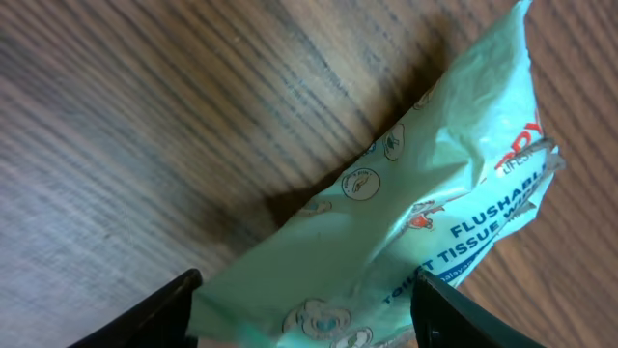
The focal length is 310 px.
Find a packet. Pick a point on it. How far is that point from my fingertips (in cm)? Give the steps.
Where the fingertips would meet: at (305, 287), depth ≈ 9.5 cm
Packet: at (442, 188), depth ≈ 8.9 cm
Forward = object depth - fingertip depth = 8.9 - 9.5 = -0.6 cm
Right of the fingertips ≈ 3.9 cm
Down from the fingertips ≈ -3.0 cm
Total distance = sqrt(forward^2 + right^2 + down^2) = sqrt((-0.6)^2 + 3.9^2 + (-3.0)^2) = 5.0 cm
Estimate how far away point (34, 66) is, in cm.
8.6
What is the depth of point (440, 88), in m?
0.10
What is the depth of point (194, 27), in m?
0.09
